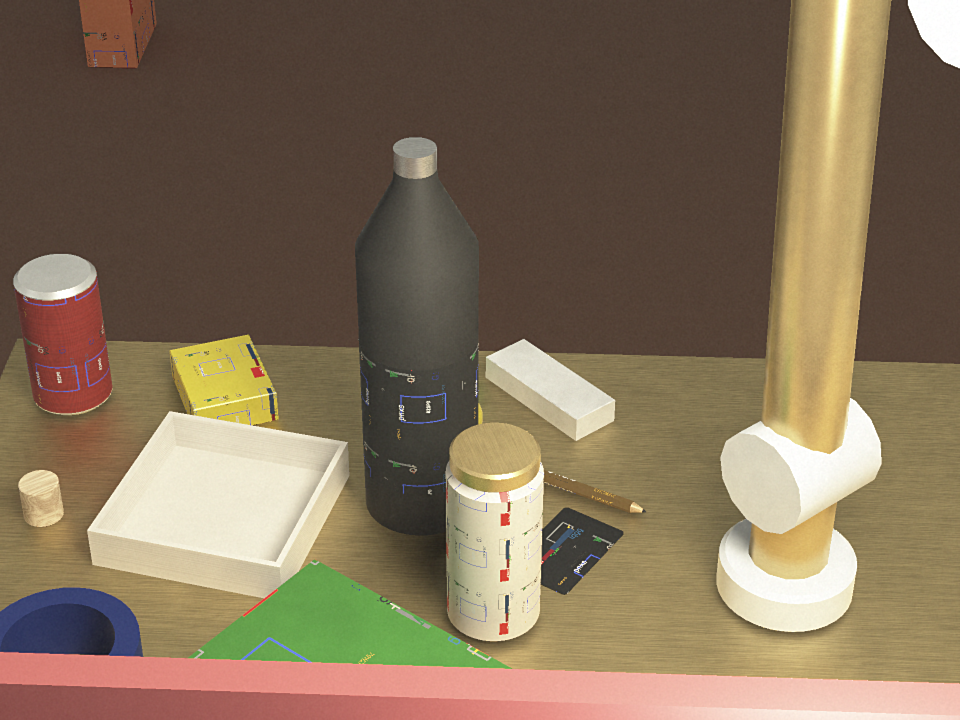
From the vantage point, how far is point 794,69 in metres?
1.09

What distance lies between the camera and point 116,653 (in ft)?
3.98

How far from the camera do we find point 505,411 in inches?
59.57

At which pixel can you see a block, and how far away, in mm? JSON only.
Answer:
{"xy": [550, 389], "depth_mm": 1500}

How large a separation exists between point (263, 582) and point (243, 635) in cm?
6.2

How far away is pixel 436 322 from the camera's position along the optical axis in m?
1.27

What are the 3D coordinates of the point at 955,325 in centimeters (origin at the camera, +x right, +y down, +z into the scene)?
(86.1, -6.2, 328.2)

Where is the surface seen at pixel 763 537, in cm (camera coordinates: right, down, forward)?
(20.1, 12.6, 128.5)

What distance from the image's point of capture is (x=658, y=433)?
1.49 m

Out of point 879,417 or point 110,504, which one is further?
point 879,417

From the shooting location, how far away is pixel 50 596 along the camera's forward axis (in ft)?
4.12

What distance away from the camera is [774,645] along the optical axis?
1.29 metres

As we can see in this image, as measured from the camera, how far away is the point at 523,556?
4.084 feet

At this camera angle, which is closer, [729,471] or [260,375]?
[729,471]

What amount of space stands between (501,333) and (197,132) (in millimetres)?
994

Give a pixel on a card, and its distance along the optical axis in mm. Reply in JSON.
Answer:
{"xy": [573, 548], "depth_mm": 1371}

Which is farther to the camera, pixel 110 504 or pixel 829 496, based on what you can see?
pixel 110 504

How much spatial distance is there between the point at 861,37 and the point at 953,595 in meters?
0.47

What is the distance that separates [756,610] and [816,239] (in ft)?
0.98
